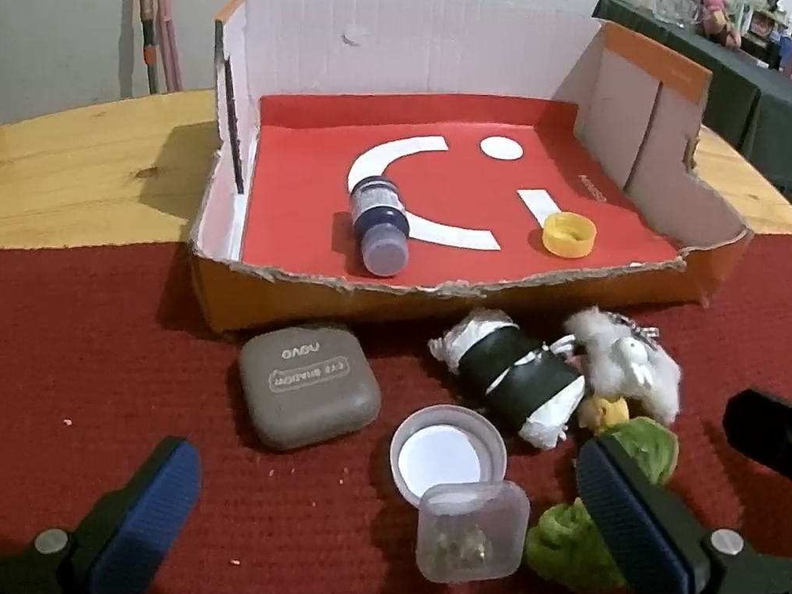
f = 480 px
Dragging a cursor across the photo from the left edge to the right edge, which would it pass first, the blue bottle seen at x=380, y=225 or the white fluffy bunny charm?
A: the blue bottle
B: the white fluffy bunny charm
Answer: A
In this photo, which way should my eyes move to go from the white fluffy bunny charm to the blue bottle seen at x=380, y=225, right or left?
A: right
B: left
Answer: B
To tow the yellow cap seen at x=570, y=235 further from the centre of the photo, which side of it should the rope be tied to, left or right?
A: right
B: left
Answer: A
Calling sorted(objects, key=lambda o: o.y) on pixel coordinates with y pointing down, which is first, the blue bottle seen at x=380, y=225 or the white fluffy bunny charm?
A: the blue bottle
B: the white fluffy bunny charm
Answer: A
